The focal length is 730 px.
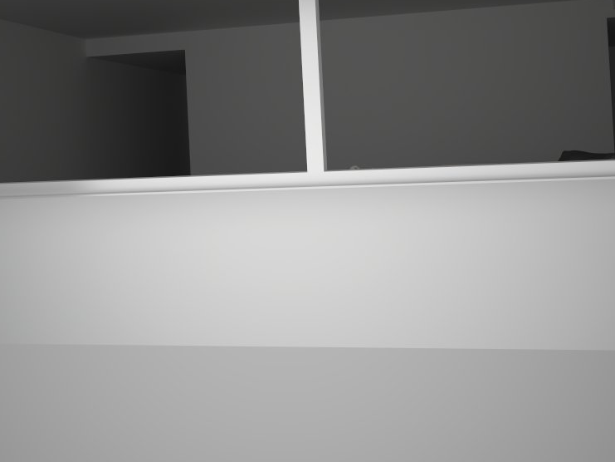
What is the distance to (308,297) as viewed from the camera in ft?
12.9

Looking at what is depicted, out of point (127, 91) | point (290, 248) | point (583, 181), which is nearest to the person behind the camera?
point (583, 181)

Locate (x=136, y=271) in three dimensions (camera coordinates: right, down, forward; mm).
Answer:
(-941, 220, 4078)

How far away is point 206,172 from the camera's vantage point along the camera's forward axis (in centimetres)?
951

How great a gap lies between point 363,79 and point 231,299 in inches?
220

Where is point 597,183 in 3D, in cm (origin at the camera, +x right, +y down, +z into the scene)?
(141, -23, 360)

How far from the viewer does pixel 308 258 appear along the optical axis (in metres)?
3.90

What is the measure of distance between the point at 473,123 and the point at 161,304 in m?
5.79

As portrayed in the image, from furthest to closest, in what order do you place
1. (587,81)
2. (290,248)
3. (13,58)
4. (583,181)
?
(587,81)
(13,58)
(290,248)
(583,181)

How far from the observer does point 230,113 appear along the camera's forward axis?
9343 millimetres

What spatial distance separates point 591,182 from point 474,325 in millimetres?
910

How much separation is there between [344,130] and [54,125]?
358 cm

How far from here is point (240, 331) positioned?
4.02 meters

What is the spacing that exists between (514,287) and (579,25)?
5854 millimetres

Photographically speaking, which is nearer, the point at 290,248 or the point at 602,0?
the point at 290,248

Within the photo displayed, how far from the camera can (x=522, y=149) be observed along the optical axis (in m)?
8.79

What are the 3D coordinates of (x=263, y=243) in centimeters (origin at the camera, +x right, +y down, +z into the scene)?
(-23, 7, 393)

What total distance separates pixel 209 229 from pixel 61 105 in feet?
19.1

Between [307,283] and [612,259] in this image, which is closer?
[612,259]

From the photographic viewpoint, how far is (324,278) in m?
3.90

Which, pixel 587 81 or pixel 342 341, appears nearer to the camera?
pixel 342 341

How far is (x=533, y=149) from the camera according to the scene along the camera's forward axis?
877 centimetres

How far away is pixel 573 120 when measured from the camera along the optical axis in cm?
864
